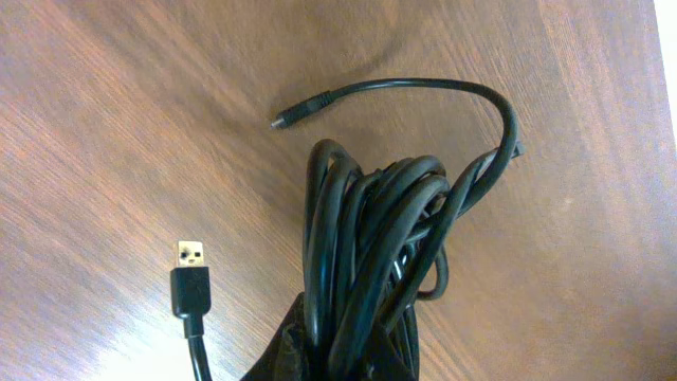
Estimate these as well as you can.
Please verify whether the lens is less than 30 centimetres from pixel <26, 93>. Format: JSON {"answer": true}
